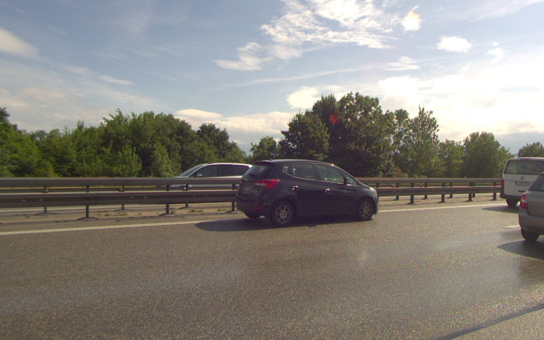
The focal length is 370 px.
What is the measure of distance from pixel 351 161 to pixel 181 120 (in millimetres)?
30890

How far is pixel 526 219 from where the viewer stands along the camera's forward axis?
678 centimetres

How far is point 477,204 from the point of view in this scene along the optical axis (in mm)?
14100

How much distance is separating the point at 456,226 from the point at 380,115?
1766 inches

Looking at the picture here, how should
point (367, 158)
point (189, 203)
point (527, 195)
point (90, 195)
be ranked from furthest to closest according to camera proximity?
1. point (367, 158)
2. point (189, 203)
3. point (90, 195)
4. point (527, 195)

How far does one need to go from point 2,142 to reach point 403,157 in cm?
5518

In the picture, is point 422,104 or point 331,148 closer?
point 331,148

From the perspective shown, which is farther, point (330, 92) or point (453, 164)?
point (453, 164)

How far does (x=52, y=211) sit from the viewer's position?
1060 centimetres

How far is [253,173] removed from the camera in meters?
8.46

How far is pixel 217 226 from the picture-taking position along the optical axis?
843 cm

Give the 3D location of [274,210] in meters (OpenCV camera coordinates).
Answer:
(0.08, 0.92, 8.70)

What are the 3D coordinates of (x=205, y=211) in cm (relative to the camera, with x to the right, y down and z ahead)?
(-194, 118, 1086)

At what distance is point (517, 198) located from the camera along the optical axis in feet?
23.2

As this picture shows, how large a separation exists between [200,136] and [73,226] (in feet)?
213

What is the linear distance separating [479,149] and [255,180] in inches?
2468

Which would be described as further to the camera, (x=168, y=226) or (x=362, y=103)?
(x=362, y=103)

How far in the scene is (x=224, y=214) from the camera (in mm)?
10343

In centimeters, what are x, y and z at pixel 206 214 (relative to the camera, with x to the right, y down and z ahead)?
(-180, 117, 1014)

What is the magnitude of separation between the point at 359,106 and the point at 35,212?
143ft

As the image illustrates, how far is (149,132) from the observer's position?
54.1 m

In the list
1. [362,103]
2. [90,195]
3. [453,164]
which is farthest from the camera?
[453,164]

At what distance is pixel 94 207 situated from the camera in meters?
10.9
